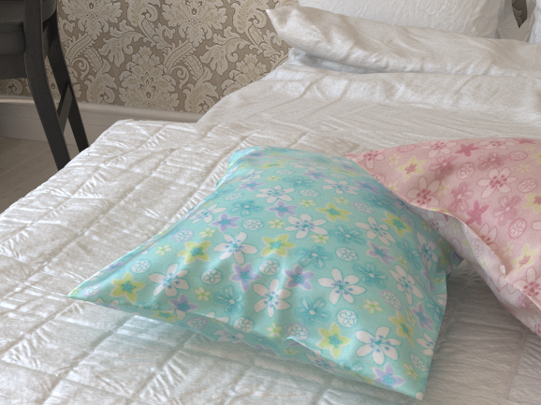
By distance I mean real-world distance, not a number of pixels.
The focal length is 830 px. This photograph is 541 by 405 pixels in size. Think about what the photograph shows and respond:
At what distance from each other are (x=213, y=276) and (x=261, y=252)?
53mm

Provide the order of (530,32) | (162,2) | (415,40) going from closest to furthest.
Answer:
(415,40)
(530,32)
(162,2)

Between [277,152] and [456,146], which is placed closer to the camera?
[456,146]

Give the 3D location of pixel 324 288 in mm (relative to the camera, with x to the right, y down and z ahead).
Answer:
(51, 81, 792)

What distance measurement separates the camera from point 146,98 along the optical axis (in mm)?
2735

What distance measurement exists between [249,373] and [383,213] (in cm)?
21

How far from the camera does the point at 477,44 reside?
69.6 inches

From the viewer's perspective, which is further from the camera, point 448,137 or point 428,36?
point 428,36

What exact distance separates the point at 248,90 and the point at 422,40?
419 mm

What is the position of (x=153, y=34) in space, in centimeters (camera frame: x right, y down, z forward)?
(-37, -54, 263)

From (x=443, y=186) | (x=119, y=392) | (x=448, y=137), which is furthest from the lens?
(x=448, y=137)

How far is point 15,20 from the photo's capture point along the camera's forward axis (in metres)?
2.12

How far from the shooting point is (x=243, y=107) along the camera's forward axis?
168 cm

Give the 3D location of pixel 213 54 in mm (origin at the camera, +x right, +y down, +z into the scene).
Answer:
(-179, -465, 2579)

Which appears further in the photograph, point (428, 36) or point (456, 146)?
point (428, 36)

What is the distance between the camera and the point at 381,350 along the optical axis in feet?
2.46

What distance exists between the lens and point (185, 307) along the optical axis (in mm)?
848

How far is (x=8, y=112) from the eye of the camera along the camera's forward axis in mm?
2959

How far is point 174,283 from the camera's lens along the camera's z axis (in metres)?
0.84

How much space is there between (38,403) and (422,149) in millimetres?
466

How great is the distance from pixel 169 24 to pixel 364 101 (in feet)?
3.62

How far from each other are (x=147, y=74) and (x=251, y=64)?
0.38m

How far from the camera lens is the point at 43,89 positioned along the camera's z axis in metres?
2.07
